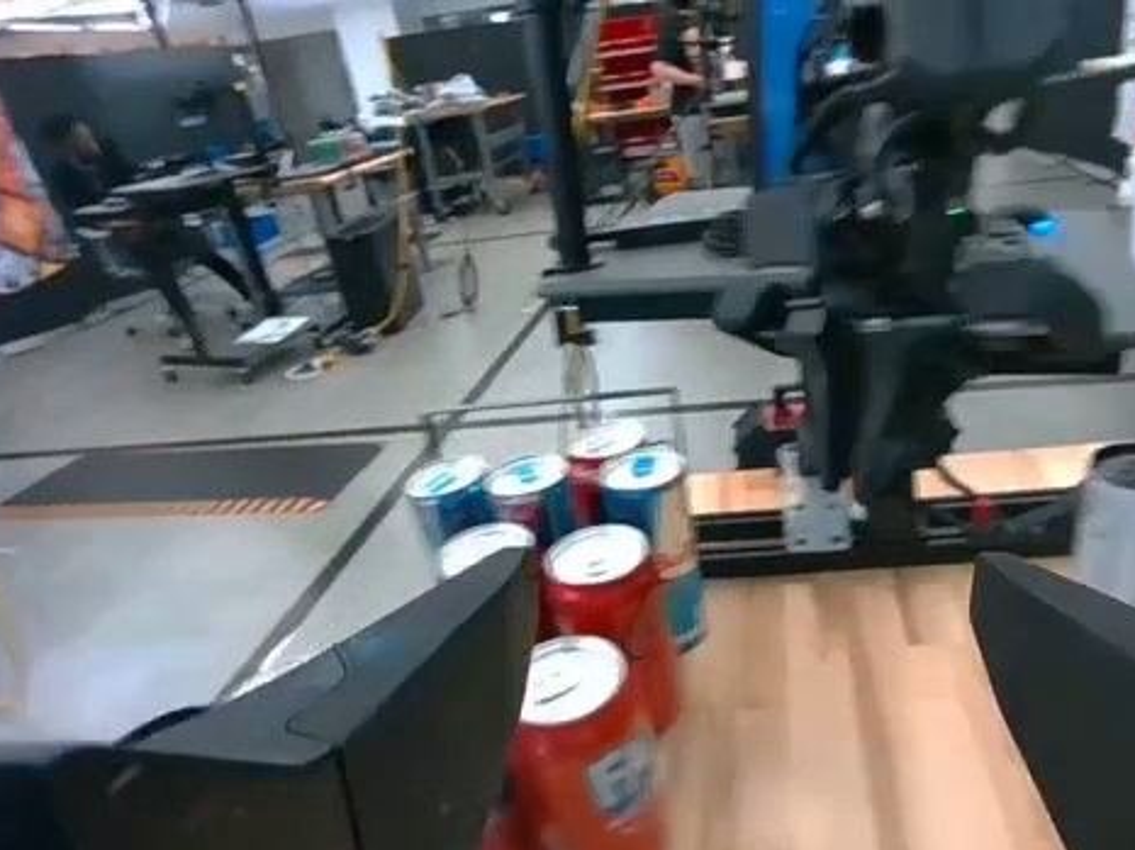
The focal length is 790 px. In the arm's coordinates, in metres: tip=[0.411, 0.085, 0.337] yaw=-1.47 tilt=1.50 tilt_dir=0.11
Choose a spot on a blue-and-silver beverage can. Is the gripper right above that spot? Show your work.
Blue-and-silver beverage can: at (446, 488)
Where the gripper would land: below the picture
Gap right in the picture ~ -0.183 m
Gap up in the picture ~ 0.353 m
Picture right, in the arm's axes = (cos(yaw), sin(yaw)) = (cos(-1.47), sin(-1.47)) = (0.101, -0.995)
Picture up, in the arm's axes = (-sin(yaw), cos(yaw)) = (0.995, 0.101)
Move = gap right * picture right + gap up * picture up = -0.183 * (0.101, -0.995) + 0.353 * (0.995, 0.101) = (0.333, 0.218) m
New position = tip + move = (0.411, 0.085) + (0.333, 0.218) = (0.744, 0.303) m
Distance to move = sqrt(0.333**2 + 0.218**2) = 0.398 m
Lined up (within 0.02 m)? 0.398 >= 0.02, so no
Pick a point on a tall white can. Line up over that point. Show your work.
Tall white can: at (1133, 502)
Where the gripper would land: below the picture
Gap right in the picture ~ 0.222 m
Gap up in the picture ~ 0.306 m
Picture right, in the arm's axes = (cos(yaw), sin(yaw)) = (cos(-1.47), sin(-1.47)) = (0.101, -0.995)
Picture up, in the arm's axes = (-sin(yaw), cos(yaw)) = (0.995, 0.101)
Move = gap right * picture right + gap up * picture up = 0.222 * (0.101, -0.995) + 0.306 * (0.995, 0.101) = (0.327, -0.190) m
New position = tip + move = (0.411, 0.085) + (0.327, -0.190) = (0.738, -0.105) m
Distance to move = sqrt(0.327**2 + (-0.190)**2) = 0.378 m
Lined up before the move (within 0.02 m)? 0.378 >= 0.02, so no
